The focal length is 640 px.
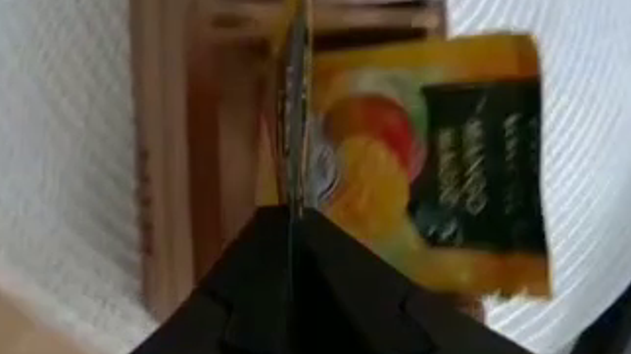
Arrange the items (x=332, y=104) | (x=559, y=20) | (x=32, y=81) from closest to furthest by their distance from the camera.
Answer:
(x=332, y=104)
(x=32, y=81)
(x=559, y=20)

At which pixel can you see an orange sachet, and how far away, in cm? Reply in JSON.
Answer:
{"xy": [439, 163], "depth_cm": 15.5}

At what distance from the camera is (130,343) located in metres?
0.195

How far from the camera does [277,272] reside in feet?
0.262

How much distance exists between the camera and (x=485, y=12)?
26.1 cm

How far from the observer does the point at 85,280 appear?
0.612 ft

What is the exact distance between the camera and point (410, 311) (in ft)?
0.232

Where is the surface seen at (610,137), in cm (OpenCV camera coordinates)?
(12.9, -1.8, 29.8)

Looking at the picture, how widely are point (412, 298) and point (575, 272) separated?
23.5 centimetres

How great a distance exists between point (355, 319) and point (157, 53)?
0.128 m

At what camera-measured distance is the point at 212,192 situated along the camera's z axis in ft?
0.545

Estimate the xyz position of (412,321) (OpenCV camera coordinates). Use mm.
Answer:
(10, 15, 69)

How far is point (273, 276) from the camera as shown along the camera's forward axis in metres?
0.078

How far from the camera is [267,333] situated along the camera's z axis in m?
0.065

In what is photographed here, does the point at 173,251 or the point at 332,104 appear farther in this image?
the point at 173,251

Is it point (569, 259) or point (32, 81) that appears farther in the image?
point (569, 259)

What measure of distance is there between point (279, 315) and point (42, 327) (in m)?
0.141

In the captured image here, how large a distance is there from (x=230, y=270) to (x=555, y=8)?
245mm
